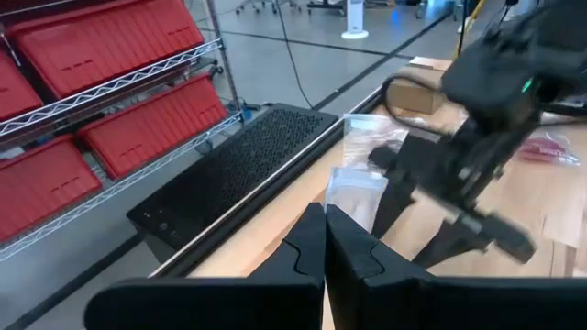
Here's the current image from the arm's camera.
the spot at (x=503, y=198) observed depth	41.1 centimeters
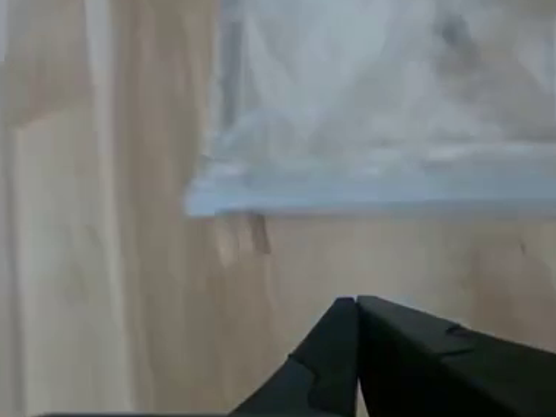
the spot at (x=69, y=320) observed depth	17.1 centimeters
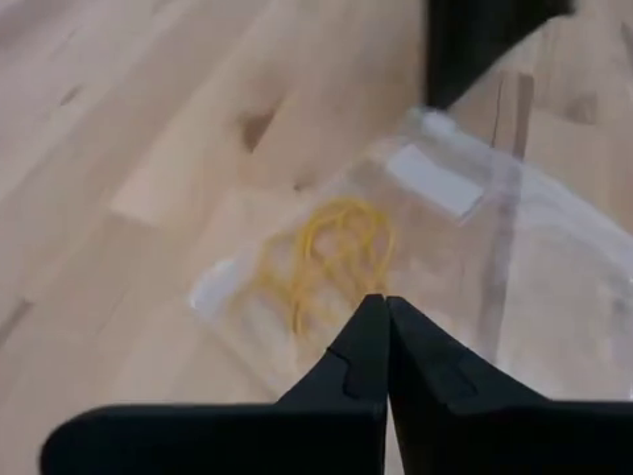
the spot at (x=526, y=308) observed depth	17.5 centimeters
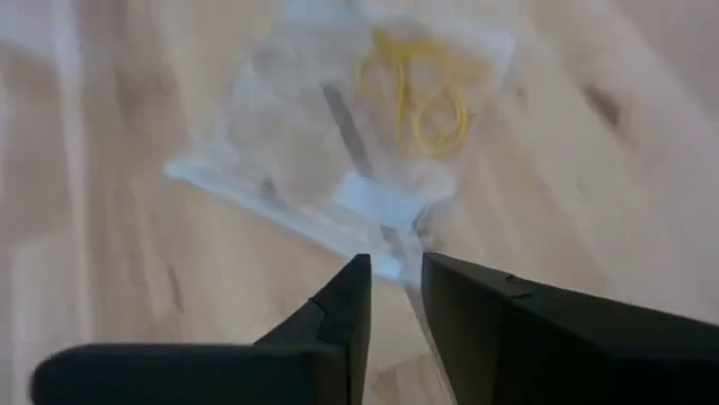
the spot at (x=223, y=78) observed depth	24.5 centimeters
